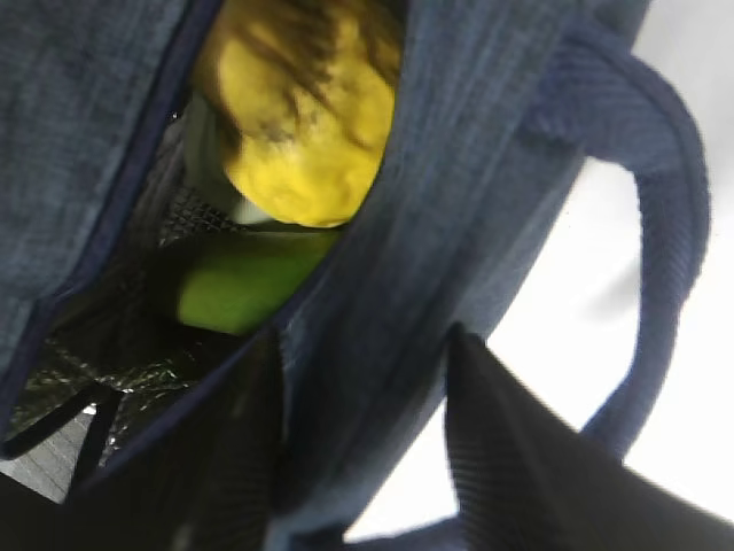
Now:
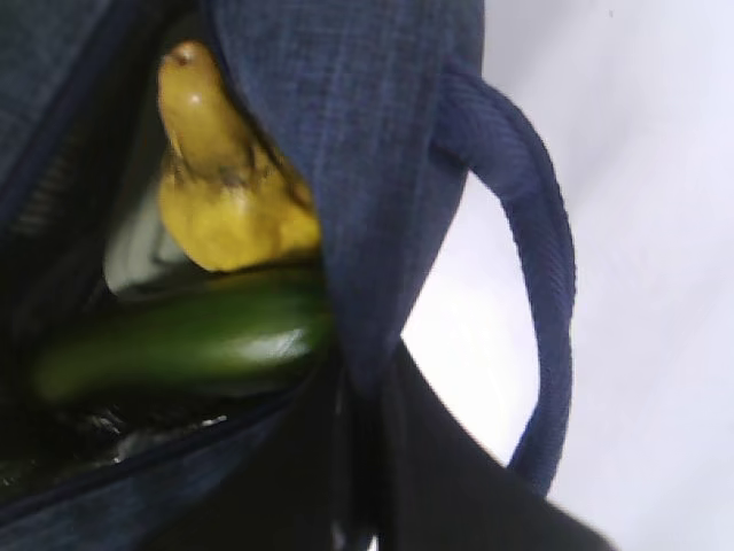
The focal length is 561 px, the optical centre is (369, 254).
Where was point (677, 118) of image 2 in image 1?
out of view
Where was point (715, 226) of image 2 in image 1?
out of view
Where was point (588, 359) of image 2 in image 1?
out of view
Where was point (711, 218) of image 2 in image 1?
out of view
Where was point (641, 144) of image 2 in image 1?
out of view
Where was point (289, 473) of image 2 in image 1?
on the gripper
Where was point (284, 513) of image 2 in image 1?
on the gripper
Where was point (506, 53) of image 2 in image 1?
out of view
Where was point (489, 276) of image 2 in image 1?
out of view
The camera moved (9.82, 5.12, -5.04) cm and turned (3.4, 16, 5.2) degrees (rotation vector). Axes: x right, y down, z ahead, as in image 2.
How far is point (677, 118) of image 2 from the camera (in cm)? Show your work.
In image 1: out of view, so can't triangulate
Depth ≈ 30.5 cm
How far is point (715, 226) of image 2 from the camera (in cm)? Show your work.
In image 1: out of view, so can't triangulate
Depth ≈ 30.9 cm
